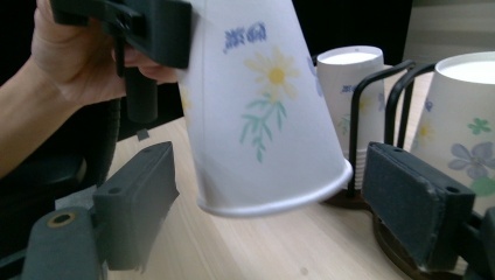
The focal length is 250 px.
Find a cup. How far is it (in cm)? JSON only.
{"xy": [272, 166], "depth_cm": 7.6}
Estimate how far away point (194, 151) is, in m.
0.087
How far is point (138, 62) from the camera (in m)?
0.160
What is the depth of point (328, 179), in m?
0.081
